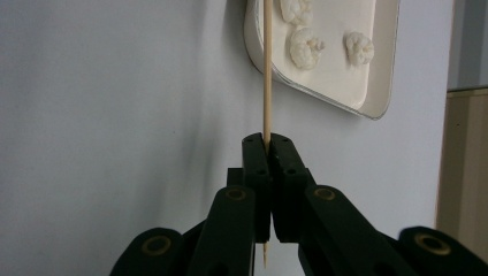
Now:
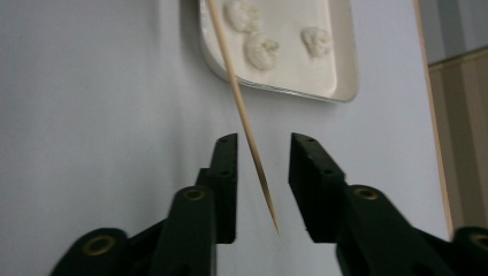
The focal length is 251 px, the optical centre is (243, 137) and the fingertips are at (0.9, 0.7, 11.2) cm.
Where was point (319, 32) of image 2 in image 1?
[363, 39]
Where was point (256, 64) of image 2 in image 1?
[295, 62]
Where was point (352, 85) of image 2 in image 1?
[381, 102]
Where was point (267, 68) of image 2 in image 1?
[306, 68]
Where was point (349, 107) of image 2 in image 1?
[373, 124]
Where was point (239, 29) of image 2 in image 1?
[287, 19]
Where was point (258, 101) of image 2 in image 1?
[289, 101]
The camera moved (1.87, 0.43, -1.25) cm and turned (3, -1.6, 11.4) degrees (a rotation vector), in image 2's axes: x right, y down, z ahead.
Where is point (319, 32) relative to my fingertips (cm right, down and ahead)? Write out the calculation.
Same point in image 1: (363, 39)
Lens distortion: small
Without the rotation = (363, 39) rotated by (-3, 1.6, -11.4) degrees = (349, 31)
Disparity in x = 349 - 319 = 30 px
Pixels from centre = 349 - 243 = 106 px
Depth = (focal length * move right - pixels from centre * move ahead) / disparity = (251 * 1.87 - 106 * (-1.25)) / 30 = (469.37 - (-132.5)) / 30 = 601.87 / 30 = 20.1 cm
Right of the camera = (x - centre x) * depth / focal length = (319 - 243) * 20.1 / 251 = 6.1 cm
Down from the camera = (y - centre y) * depth / focal length = (32 - 137) * 20.1 / 251 = -8.4 cm
Offset = (right, down, depth) - fingertips = (6.1, -8.4, 20.1) - (0.9, 0.7, 11.2) = (5.2, -9.1, 8.9) cm
Between the fingers? no
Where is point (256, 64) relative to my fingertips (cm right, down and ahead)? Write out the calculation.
Same point in image 1: (295, 62)
Lens distortion: small
Without the rotation = (295, 62) rotated by (-3, 1.6, -11.4) degrees = (287, 66)
Disparity in x = 287 - 256 = 31 px
Pixels from centre = 287 - 243 = 44 px
Depth = (focal length * move right - pixels from centre * move ahead) / disparity = (251 * 1.87 - 44 * (-1.25)) / 31 = (469.37 - (-55)) / 31 = 524.37 / 31 = 16.9 cm
Right of the camera = (x - centre x) * depth / focal length = (256 - 243) * 16.9 / 251 = 0.9 cm
Down from the camera = (y - centre y) * depth / focal length = (64 - 137) * 16.9 / 251 = -4.9 cm
Offset = (right, down, depth) - fingertips = (0.9, -4.9, 16.9) - (0.9, 0.7, 11.2) = (0.0, -5.6, 5.7) cm
Between the fingers? no
